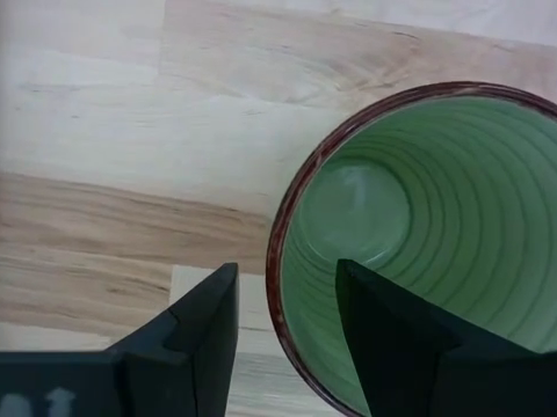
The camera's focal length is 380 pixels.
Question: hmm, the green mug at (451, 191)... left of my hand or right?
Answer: right

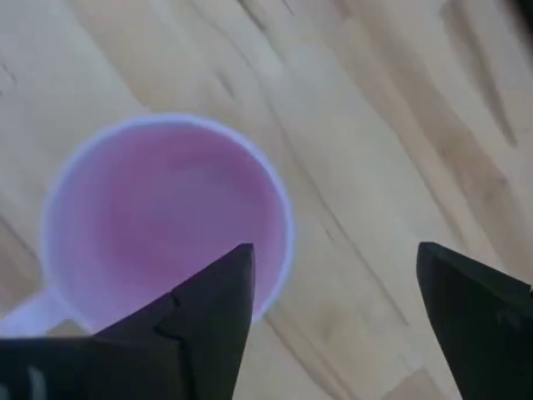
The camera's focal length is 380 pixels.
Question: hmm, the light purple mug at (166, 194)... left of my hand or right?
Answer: left

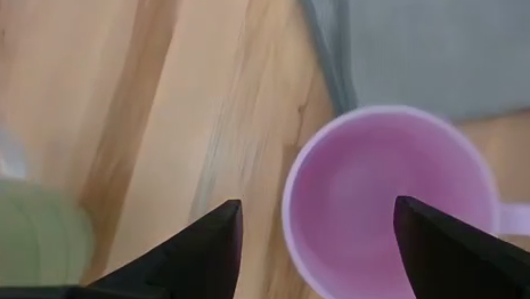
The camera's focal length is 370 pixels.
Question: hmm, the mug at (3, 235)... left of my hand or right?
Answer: left

